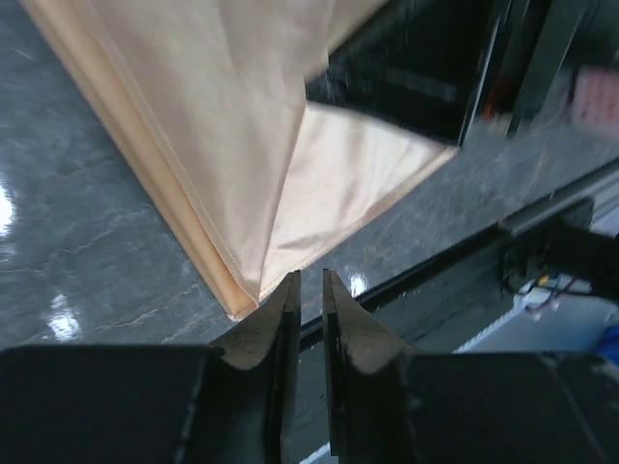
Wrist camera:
**Question:** Camera-wise, the point at 319,228 or the point at 438,196, which is closer?
A) the point at 319,228
B) the point at 438,196
**Answer:** A

**Question:** Depth check: is the point at 563,313 in front of the point at 221,449 from the camera's point of view?
A) No
B) Yes
**Answer:** A

**Question:** Need depth of the point at 250,169 from the camera.
A) 447 mm
B) 243 mm
C) 822 mm
**Answer:** B

**Question:** How far apart, point to point, are the point at 438,196 and the point at 563,313?
A) 739 mm
B) 391 mm
**Answer:** B

**Question:** Please report the distance between the lens and the point at 223,304.
A) 557 mm
B) 254 mm
**Answer:** B

**Question:** I'd like to know the distance between the point at 223,304 and the point at 319,228.
A) 150 mm
B) 89 mm
**Answer:** B

